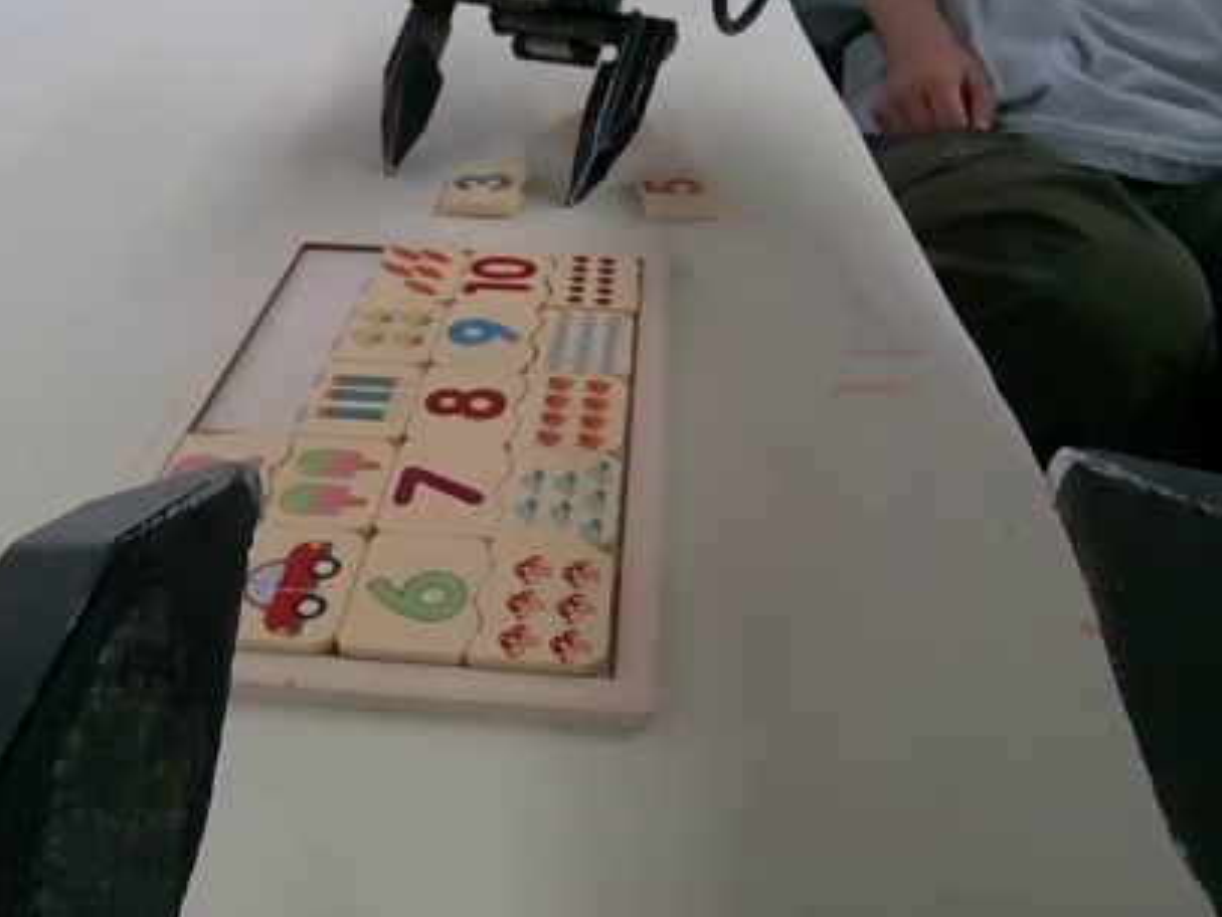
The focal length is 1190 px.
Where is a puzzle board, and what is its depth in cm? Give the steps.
Pixel: (445, 405)
Edge pixels: (146, 468), (658, 489)
Apparent size = sqrt((658 - 146)**2 + (489 - 468)**2) = 512 px
Actual size ~ 12.5 cm
Distance = focal length * actual size / apparent size = 1190 * 12.5 / 512 = 29.1 cm
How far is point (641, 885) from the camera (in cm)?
19.7
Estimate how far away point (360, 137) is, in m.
0.49
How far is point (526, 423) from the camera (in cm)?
30.4
